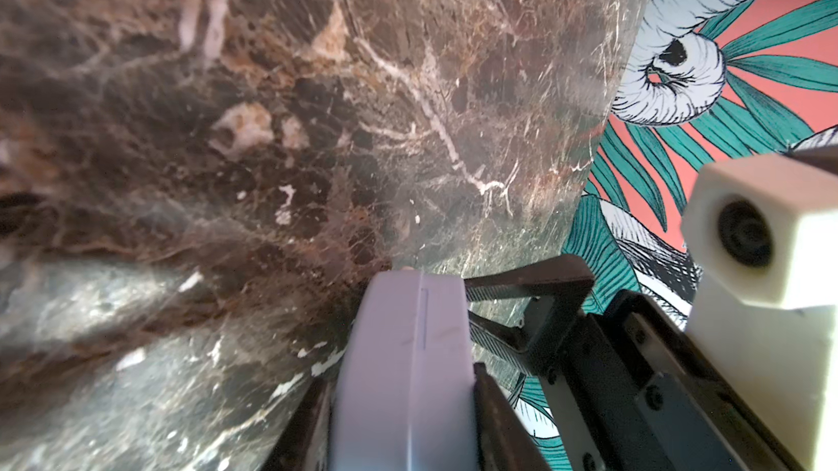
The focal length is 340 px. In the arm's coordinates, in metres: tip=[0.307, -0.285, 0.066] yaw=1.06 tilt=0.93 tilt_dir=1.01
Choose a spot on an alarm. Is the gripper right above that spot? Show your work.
Alarm: pixel (397, 379)
Going straight down, the gripper lands at: (402, 394)
Error right in the image ~ 0.000 m
Error up in the image ~ 0.004 m
Image right, in the arm's axes = (cos(yaw), sin(yaw)) = (cos(1.06), sin(1.06)) = (0.489, 0.872)
Image up, in the arm's axes = (-sin(yaw), cos(yaw)) = (-0.872, 0.489)
Move = error right * image right + error up * image up = 0.000 * (0.489, 0.872) + 0.004 * (-0.872, 0.489) = (-0.003, 0.002) m
Goal = tip + move = (0.307, -0.285) + (-0.003, 0.002) = (0.304, -0.283) m
Distance to move = sqrt((-0.003)**2 + 0.002**2) = 0.004 m
Lined up (within 0.02 m)? 0.004 < 0.02, so yes
